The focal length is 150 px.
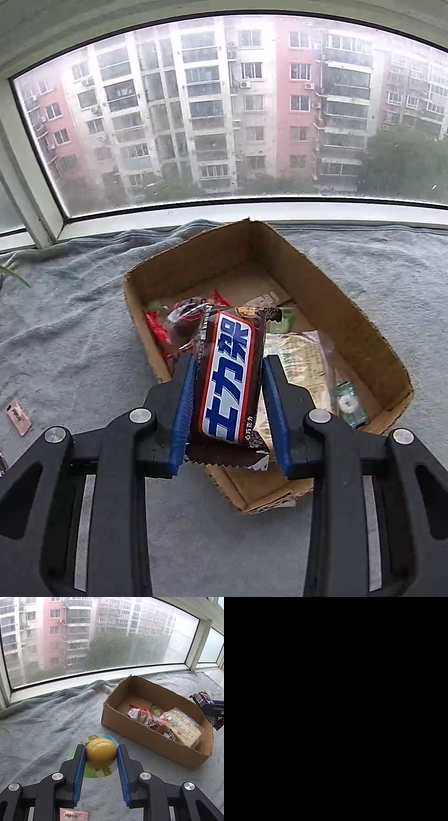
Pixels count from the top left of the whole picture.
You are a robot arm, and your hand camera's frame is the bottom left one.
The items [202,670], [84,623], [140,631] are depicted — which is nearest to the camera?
[84,623]

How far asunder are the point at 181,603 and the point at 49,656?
19.26 inches

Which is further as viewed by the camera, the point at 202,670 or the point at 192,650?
the point at 202,670

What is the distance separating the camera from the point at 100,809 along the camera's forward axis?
0.19 meters

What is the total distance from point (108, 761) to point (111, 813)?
0.482 ft

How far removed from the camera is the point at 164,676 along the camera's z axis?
22.73 inches

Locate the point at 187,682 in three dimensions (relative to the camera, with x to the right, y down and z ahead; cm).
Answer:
(34.4, -12.0, 59.4)

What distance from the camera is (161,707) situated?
40.6cm

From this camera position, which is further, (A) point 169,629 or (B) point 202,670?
(B) point 202,670

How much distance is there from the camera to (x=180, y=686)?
1.795 feet

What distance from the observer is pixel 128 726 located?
0.935ft

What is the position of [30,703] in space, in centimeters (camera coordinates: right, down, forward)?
(-20.5, -1.4, 32.5)

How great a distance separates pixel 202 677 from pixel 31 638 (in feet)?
2.67

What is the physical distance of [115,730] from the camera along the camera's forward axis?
1.031 ft

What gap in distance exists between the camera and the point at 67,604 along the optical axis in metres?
0.27

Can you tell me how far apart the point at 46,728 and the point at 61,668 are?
0.18m

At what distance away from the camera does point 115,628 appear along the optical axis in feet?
1.27
